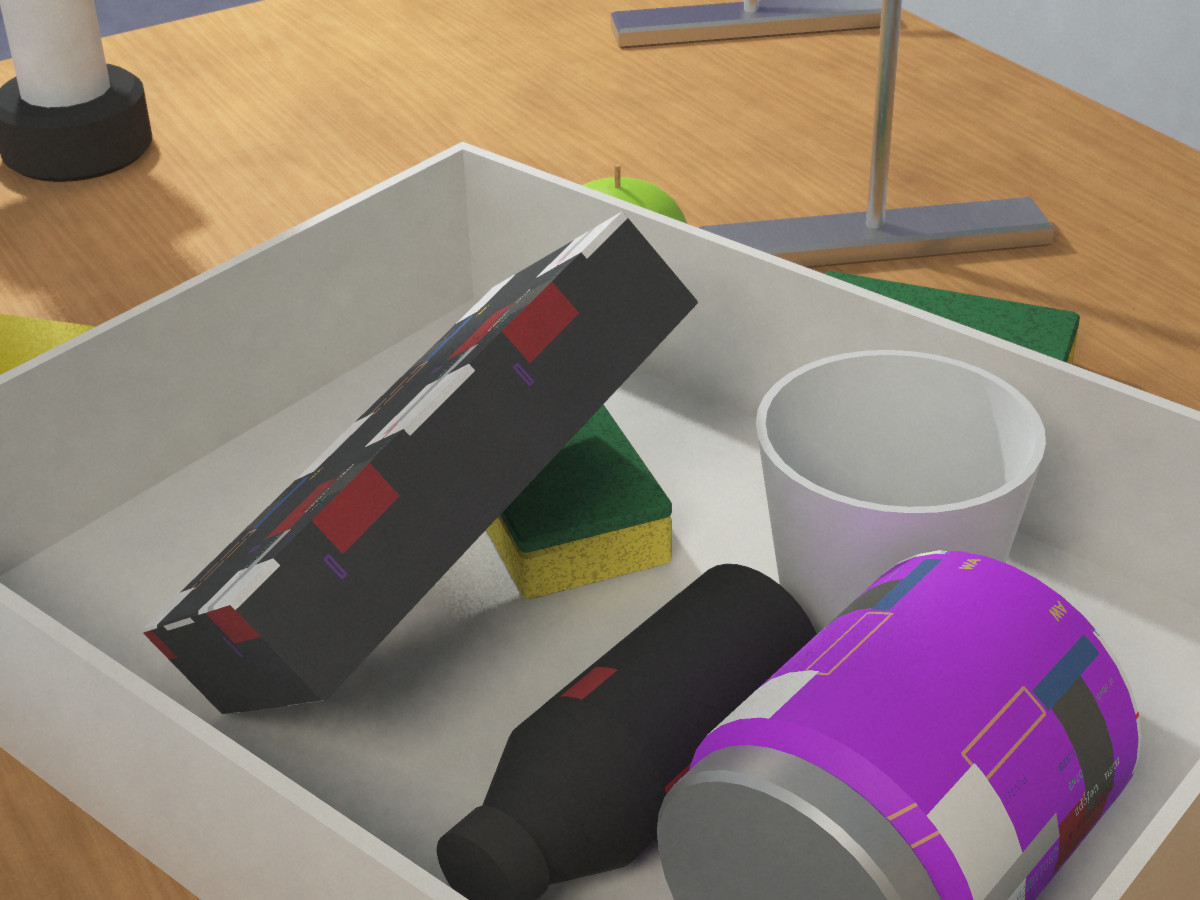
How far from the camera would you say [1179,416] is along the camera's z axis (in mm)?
575

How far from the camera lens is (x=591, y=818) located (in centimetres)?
48.6

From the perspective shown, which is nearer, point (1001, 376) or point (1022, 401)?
point (1022, 401)

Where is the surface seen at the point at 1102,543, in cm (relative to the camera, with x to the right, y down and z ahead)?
(17.5, 3.3, 62.0)

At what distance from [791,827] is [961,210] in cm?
46.1

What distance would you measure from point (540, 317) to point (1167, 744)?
0.772 ft

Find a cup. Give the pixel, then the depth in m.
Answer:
(892, 458), 0.595 m

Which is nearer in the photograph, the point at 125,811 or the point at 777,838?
the point at 777,838

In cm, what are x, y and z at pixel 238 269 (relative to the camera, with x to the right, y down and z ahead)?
(-13.6, -6.8, 67.0)

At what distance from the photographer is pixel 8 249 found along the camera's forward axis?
83.8cm

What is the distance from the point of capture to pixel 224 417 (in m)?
0.693

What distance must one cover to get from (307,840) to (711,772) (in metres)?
0.103

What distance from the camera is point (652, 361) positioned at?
72.8cm

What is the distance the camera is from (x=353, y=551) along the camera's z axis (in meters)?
0.501

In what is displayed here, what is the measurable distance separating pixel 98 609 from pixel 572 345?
7.89 inches

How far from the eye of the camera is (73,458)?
2.102 ft

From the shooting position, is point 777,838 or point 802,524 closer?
point 777,838

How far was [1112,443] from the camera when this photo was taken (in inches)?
23.51
